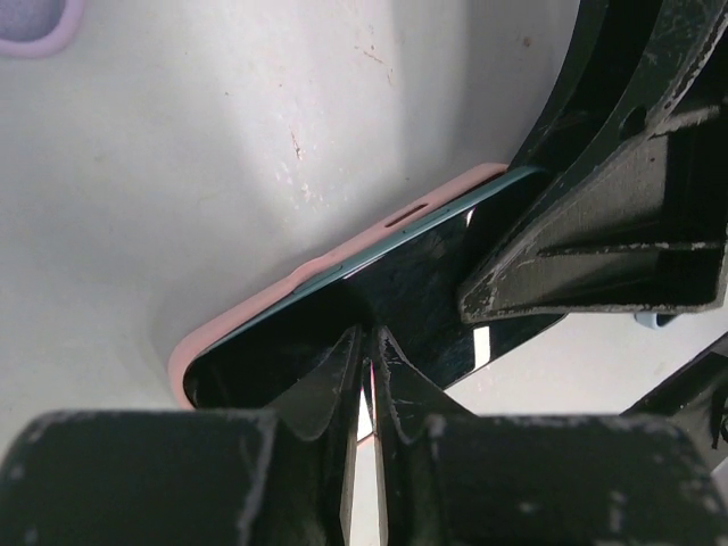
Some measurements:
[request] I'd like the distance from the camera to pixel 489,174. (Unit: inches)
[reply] 6.8 in.
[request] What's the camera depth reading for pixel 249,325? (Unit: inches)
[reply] 5.5 in.
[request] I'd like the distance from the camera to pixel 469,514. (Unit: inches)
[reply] 1.2 in.
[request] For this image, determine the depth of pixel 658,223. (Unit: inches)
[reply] 5.4 in.
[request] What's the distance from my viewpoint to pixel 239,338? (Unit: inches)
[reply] 5.5 in.
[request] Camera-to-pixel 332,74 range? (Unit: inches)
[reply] 5.5 in.
